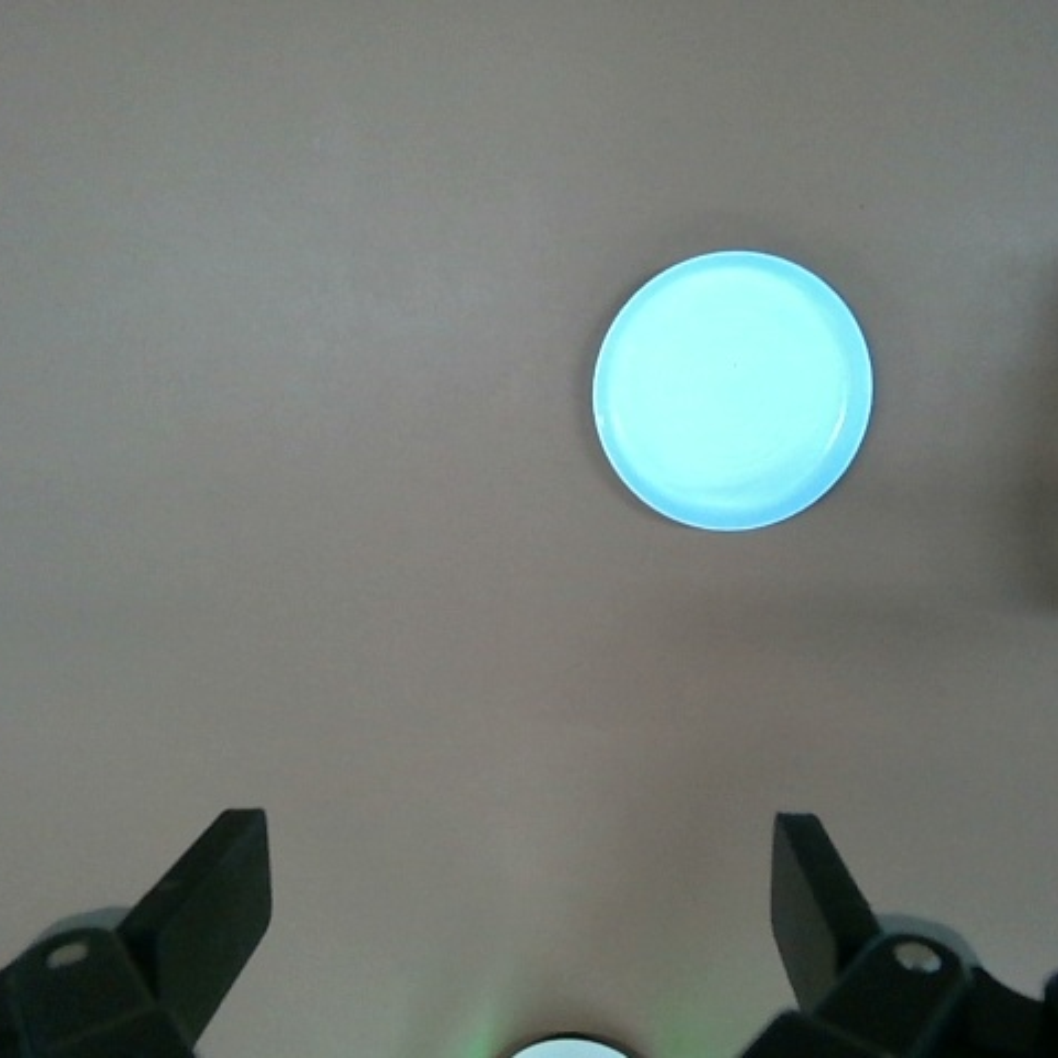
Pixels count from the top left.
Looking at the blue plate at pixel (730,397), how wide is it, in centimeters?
18.6 cm.
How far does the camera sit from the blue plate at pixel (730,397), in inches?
23.1 in.
